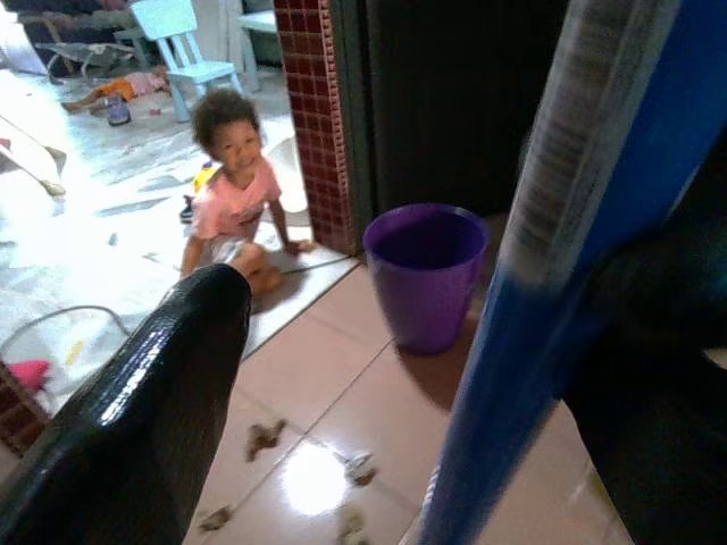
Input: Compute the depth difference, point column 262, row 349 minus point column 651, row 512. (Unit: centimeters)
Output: 104.7 cm
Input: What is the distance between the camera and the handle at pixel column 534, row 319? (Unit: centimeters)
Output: 7.7 cm
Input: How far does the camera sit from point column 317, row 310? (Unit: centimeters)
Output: 120.5 cm
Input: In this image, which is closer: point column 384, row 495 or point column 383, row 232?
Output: Point column 384, row 495
